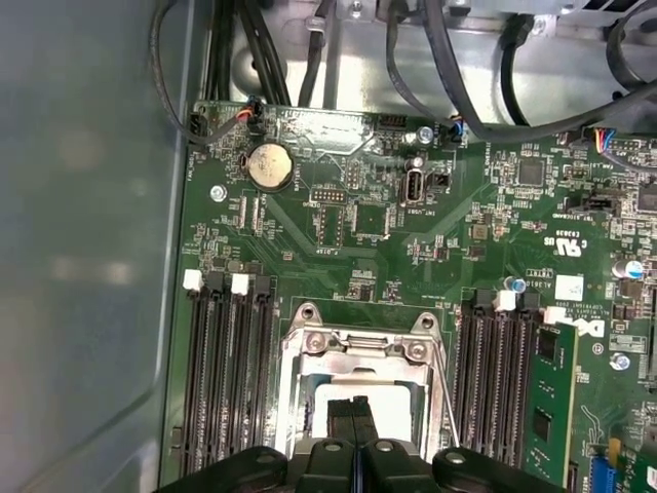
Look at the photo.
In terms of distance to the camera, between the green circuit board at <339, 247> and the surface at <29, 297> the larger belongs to the green circuit board at <339, 247>.
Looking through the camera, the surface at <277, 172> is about 18.5 centimetres away.
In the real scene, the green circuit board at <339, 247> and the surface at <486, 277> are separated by 7.0 centimetres, point to point.
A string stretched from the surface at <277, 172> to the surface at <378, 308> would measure 7.8 centimetres.
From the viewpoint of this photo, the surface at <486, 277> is 19.1 centimetres away.
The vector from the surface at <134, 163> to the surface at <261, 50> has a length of 9.4 centimetres.
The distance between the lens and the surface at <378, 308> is 19.0 centimetres.
